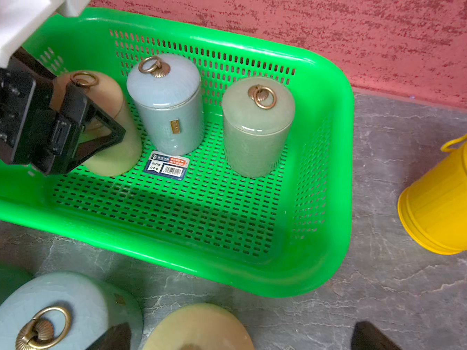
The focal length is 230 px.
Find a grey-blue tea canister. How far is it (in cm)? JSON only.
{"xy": [163, 80], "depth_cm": 24.8}
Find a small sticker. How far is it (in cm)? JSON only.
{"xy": [163, 165], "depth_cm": 31.4}
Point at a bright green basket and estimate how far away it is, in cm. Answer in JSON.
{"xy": [258, 235], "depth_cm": 28.0}
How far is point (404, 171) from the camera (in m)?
0.33
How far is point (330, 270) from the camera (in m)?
0.17
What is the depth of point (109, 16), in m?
0.29
